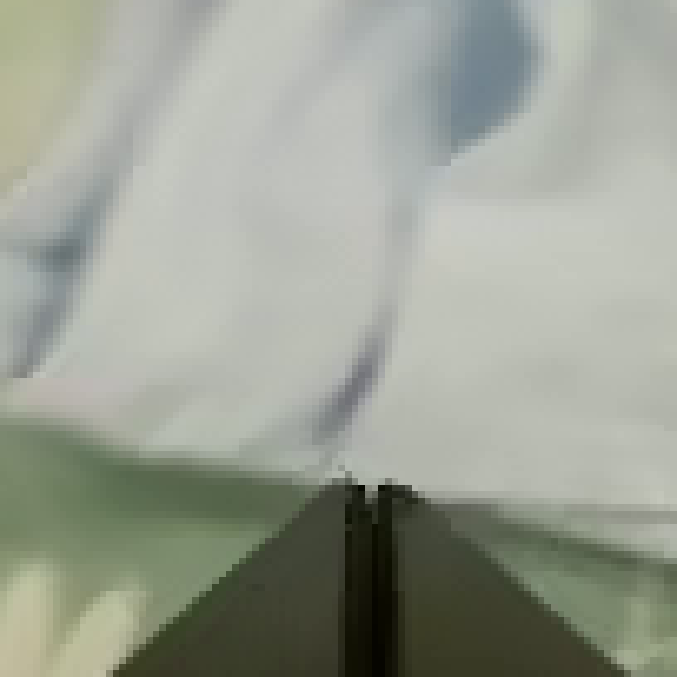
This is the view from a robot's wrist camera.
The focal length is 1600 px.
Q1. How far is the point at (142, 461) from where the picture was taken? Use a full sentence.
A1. From the viewpoint of this photo, the point at (142, 461) is 0.372 m away.

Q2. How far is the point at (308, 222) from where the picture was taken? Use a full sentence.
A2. From the viewpoint of this photo, the point at (308, 222) is 0.386 m away.

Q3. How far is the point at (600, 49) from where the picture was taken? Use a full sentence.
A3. From the viewpoint of this photo, the point at (600, 49) is 0.417 m away.

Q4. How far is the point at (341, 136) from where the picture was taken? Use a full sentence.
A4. From the viewpoint of this photo, the point at (341, 136) is 0.388 m away.

